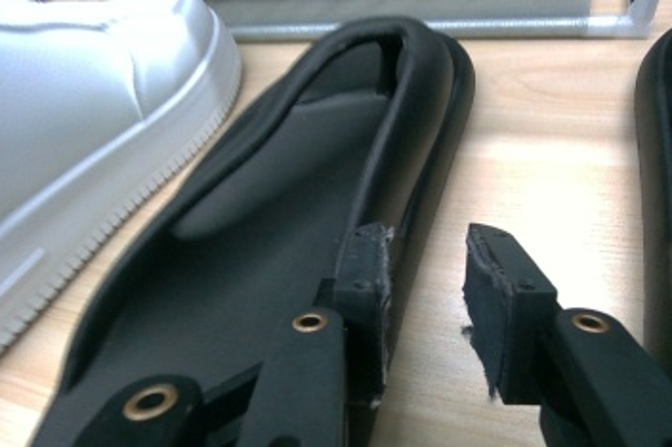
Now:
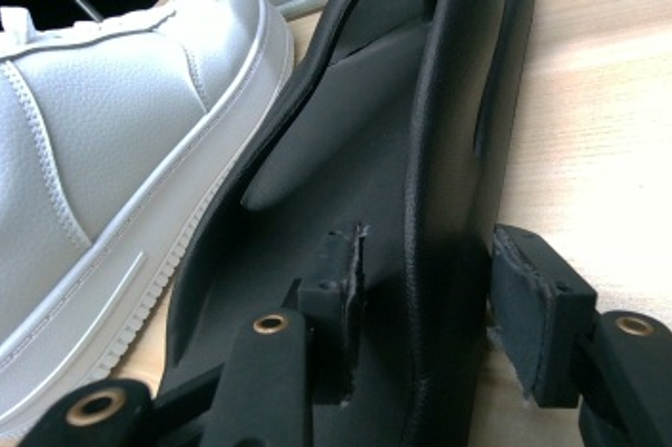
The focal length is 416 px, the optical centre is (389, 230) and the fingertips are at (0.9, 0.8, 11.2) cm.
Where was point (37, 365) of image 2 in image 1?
out of view
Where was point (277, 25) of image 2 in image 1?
[228, 49]
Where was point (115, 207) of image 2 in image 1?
[22, 198]
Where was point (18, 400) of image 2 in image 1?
out of view
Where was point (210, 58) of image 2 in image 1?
[157, 68]
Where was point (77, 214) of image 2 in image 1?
out of view
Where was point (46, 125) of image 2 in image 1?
out of view
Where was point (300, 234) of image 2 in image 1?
[225, 272]
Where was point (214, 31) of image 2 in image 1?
[165, 43]
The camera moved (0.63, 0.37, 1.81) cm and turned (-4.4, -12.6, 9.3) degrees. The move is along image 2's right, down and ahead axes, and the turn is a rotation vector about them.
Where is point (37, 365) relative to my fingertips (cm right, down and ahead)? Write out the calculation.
In image 1: out of view, so can't triangulate
Depth ≈ 14.7 cm
Right of the camera ≈ -12.6 cm
Down from the camera ≈ 4.8 cm
From the fingertips = (right, down, depth) − fingertips = (-12.6, 4.8, 14.7) − (0.9, 0.8, 11.2) = (-13.5, 4.0, 3.5) cm
If I closed now, would that point be between the fingertips? no
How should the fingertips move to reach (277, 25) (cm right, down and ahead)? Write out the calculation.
In image 1: (228, 49)
Lens distortion: small
Without the rotation = (228, 49) rotated by (4.4, 12.6, -9.3) degrees = (294, 44)
Shift in y = 44 − 25 = 19 px
Pixels from centre = 44 − 230 = -186 px
Depth = (focal length × move down − pixels from centre × move ahead) ÷ shift = (416 × 0.37 − (-186) × 1.81) ÷ 19 = (153.92 − (-336.66)) ÷ 19 = 490.58 ÷ 19 = 25.8 cm
Right of the camera = (x − centre x) × depth ÷ focal length = (277 − 389) × 25.8 ÷ 416 = -6.9 cm
Down from the camera = (y − centre y) × depth ÷ focal length = (25 − 230) × 25.8 ÷ 416 = -12.7 cm
From the fingertips = (right, down, depth) − fingertips = (-6.9, -12.7, 25.8) − (0.9, 0.8, 11.2) = (-7.8, -13.5, 14.6) cm
If I closed now, would that point be between the fingertips? no
